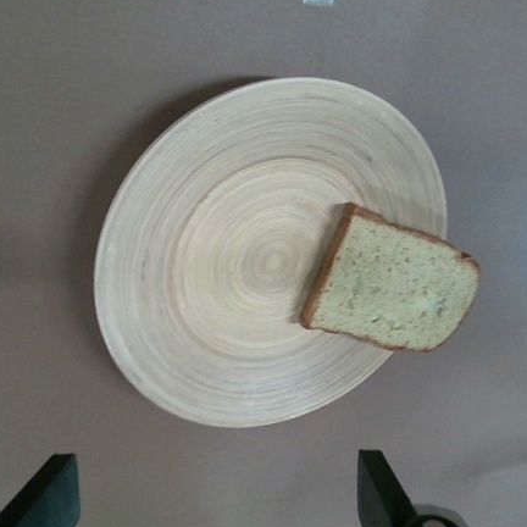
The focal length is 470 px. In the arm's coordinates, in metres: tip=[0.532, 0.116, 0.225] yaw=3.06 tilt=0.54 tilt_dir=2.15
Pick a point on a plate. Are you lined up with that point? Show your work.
Plate: at (223, 216)
Where the gripper would land: (133, 240)
Gap right in the picture: about 0.073 m
Gap up in the picture: about -0.001 m
Picture right, in the arm's axes = (cos(yaw), sin(yaw)) = (cos(3.06), sin(3.06)) = (-0.997, 0.082)
Picture up, in the arm's axes = (-sin(yaw), cos(yaw)) = (-0.082, -0.997)
Move = gap right * picture right + gap up * picture up = 0.073 * (-0.997, 0.082) + (-0.001) * (-0.082, -0.997) = (-0.073, 0.007) m
Target = tip + move = (0.532, 0.116) + (-0.073, 0.007) = (0.459, 0.123) m
Distance to move = sqrt((-0.073)^2 + 0.007^2) = 0.073 m
Lined up (within 0.02 m)? 0.073 >= 0.02, so no
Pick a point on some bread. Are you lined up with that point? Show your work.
Bread: at (397, 288)
Where the gripper would land: (133, 240)
Gap right in the picture: about 0.216 m
Gap up in the picture: about -0.076 m
Picture right, in the arm's axes = (cos(yaw), sin(yaw)) = (cos(3.06), sin(3.06)) = (-0.997, 0.082)
Picture up, in the arm's axes = (-sin(yaw), cos(yaw)) = (-0.082, -0.997)
Move = gap right * picture right + gap up * picture up = 0.216 * (-0.997, 0.082) + (-0.076) * (-0.082, -0.997) = (-0.209, 0.093) m
Target = tip + move = (0.532, 0.116) + (-0.209, 0.093) = (0.323, 0.209) m
Distance to move = sqrt((-0.209)^2 + 0.093^2) = 0.229 m
Lined up (within 0.02 m)? 0.229 >= 0.02, so no
